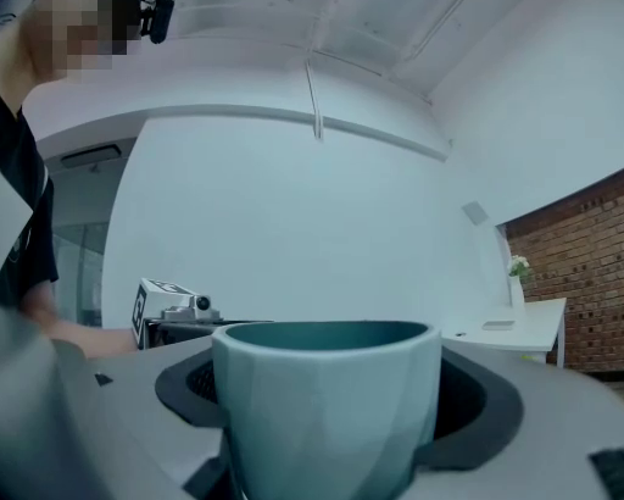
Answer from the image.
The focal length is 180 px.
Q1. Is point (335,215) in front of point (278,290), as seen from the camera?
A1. no

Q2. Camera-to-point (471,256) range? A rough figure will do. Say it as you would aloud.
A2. one thousand fifty-eight millimetres

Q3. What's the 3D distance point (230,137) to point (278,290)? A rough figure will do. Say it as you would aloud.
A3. seven hundred sixty-five millimetres

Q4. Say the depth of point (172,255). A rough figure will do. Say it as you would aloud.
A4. six hundred forty-one millimetres

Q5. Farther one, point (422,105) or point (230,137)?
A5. point (422,105)

